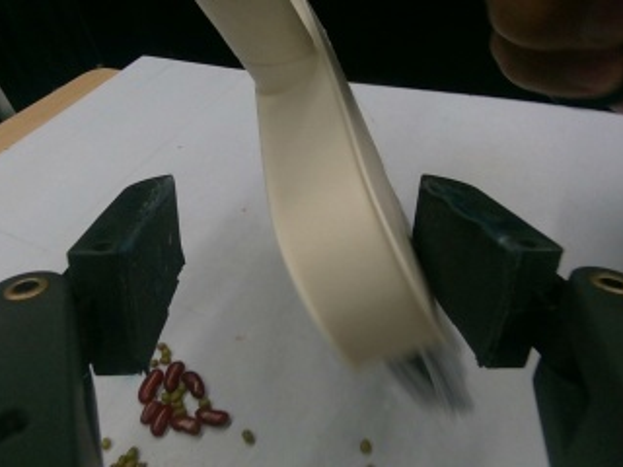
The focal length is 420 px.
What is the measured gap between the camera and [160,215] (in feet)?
0.304

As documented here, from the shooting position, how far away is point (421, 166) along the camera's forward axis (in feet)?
1.047

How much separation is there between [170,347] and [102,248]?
0.522 feet

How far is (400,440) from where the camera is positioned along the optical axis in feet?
0.602

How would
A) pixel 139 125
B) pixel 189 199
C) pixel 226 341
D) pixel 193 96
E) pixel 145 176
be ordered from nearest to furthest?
1. pixel 226 341
2. pixel 189 199
3. pixel 145 176
4. pixel 139 125
5. pixel 193 96

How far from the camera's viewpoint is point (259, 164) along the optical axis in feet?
1.087

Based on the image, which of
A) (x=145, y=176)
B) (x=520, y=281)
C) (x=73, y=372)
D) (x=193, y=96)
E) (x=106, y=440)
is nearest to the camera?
(x=73, y=372)

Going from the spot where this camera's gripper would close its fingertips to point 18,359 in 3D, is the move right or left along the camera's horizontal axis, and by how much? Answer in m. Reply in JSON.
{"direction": "left", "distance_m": 0.037}

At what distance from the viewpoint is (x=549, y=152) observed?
32.3 centimetres

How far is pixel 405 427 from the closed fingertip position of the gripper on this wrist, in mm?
128

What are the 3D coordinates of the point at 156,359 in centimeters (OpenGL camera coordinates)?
(-8.1, -6.6, -21.4)

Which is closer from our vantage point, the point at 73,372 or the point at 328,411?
the point at 73,372

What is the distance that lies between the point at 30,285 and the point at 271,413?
5.68 inches

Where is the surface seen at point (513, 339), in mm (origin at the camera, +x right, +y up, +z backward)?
(38, -20, -84)

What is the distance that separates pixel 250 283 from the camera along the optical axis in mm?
247

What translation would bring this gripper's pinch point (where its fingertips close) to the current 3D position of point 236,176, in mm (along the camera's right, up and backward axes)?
(-53, 40, -216)

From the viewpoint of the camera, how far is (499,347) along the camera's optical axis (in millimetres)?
84

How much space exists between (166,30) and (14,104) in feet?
2.479

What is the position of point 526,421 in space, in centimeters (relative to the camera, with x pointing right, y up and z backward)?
(9.2, -8.0, -18.8)

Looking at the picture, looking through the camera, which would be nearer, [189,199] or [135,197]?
[135,197]

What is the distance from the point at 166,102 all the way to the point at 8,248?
21.0cm

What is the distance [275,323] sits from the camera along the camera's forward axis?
0.745ft

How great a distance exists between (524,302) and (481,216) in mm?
19

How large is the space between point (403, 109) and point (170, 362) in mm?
288

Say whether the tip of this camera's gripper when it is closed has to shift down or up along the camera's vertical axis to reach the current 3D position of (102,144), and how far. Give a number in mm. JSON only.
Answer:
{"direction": "up", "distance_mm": 76}

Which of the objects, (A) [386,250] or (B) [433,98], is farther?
(B) [433,98]

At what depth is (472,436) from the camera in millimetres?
184
